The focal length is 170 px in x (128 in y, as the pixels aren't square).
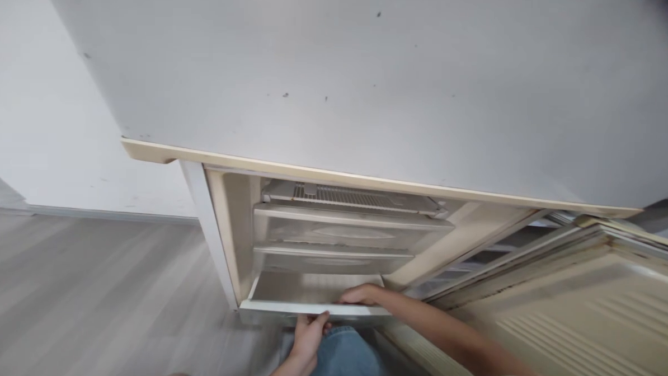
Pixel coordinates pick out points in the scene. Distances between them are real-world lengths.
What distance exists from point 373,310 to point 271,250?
1.072ft

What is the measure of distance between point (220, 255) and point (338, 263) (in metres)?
0.310

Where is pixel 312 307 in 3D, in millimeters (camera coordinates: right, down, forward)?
(-52, 382, 401)

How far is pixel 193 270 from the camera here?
66.3cm

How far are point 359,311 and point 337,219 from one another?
345mm

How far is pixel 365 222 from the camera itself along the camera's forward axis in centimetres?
32.1

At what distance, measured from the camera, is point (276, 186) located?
1.094 ft

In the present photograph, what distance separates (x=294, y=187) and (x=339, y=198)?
3.79 inches

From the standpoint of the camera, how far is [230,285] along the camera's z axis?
40.5 cm

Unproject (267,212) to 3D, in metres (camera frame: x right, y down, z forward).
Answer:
(-0.111, 0.055, 0.279)

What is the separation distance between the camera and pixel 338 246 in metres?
0.365

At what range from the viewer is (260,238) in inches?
13.47

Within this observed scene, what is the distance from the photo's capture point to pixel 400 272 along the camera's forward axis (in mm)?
494

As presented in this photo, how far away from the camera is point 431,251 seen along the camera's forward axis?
42.1cm

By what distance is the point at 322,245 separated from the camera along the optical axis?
14.05 inches

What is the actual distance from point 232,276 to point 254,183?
319 mm

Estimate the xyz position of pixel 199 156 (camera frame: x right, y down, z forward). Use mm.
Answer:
(-91, -28, 111)
